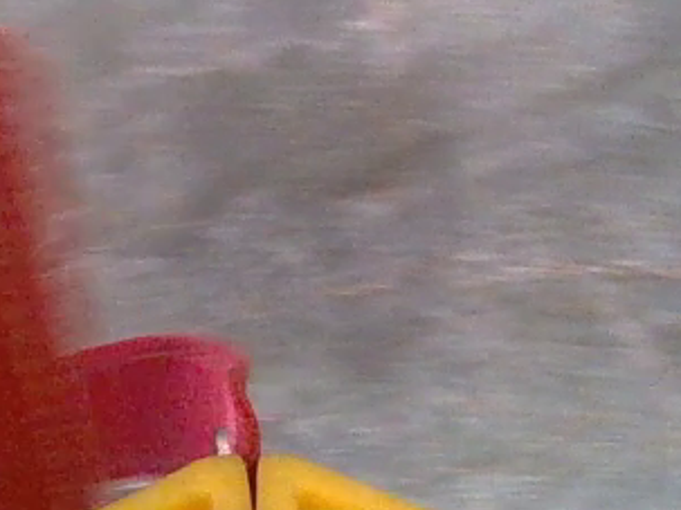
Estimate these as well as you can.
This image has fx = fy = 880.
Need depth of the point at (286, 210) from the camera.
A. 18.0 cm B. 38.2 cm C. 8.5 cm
A.
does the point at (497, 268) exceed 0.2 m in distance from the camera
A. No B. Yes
A.
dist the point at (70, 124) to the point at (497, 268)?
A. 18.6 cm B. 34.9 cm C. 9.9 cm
C.
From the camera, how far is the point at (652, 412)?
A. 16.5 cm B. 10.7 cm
A.
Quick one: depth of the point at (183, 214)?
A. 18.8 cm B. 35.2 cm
A.
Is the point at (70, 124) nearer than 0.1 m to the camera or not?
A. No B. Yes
A.
